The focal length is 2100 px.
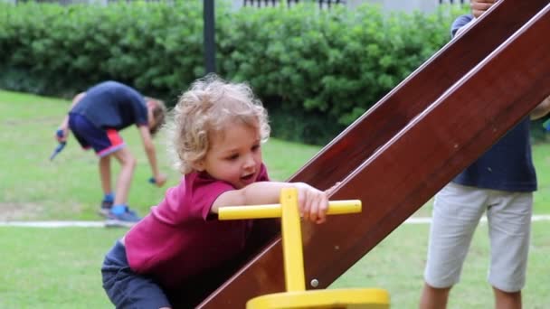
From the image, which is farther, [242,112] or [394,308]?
[394,308]

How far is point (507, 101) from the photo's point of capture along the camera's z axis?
5.96m

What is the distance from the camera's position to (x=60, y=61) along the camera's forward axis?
3177 cm

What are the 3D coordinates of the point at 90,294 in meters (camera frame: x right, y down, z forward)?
(-1.05, 0.80, 11.98)

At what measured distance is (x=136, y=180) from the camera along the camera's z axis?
20234 millimetres

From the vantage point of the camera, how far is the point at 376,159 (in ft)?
19.5

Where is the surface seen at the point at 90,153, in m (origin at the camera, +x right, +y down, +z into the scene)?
(-2.05, -0.02, 23.28)

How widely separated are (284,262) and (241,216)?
33 centimetres

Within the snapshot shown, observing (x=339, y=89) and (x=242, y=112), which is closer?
(x=242, y=112)

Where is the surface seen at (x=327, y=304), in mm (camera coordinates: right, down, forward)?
(129, 373, 5191)

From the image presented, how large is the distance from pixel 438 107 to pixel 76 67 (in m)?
25.7

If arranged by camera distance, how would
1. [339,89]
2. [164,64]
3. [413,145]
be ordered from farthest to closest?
[164,64] > [339,89] > [413,145]

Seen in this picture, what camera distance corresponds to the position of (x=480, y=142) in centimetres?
601

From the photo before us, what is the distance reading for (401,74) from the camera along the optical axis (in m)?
23.9

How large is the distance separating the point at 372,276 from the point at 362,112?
452 inches

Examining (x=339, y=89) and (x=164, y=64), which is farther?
(x=164, y=64)

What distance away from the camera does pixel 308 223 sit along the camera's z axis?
5961mm

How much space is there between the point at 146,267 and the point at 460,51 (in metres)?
1.77

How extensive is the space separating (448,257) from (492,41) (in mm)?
1431

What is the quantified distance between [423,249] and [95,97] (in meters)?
3.83

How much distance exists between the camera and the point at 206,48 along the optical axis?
14.4 meters

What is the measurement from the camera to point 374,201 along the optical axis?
596 centimetres

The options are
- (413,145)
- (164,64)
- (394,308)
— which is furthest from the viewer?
(164,64)
